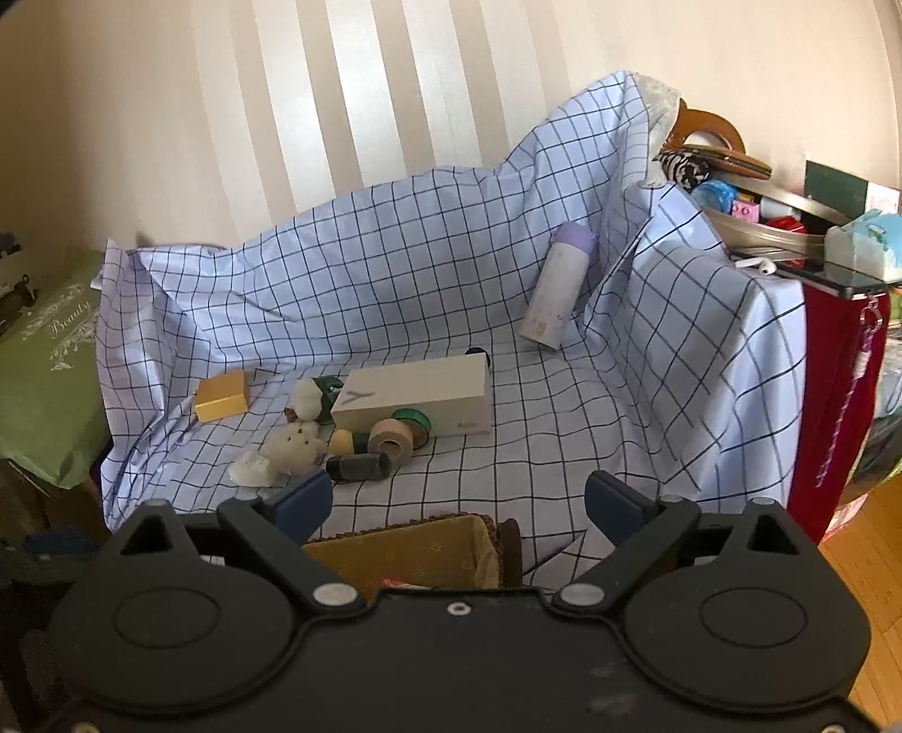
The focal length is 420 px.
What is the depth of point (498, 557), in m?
0.27
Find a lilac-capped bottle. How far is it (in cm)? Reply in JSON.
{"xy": [557, 281], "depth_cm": 55.2}
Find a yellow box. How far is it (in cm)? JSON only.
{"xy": [221, 397], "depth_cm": 54.6}
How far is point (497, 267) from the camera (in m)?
0.62
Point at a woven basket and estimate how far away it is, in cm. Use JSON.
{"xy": [451, 530], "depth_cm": 33.8}
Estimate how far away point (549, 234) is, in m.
0.59
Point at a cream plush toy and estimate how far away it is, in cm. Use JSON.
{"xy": [296, 445], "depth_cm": 42.6}
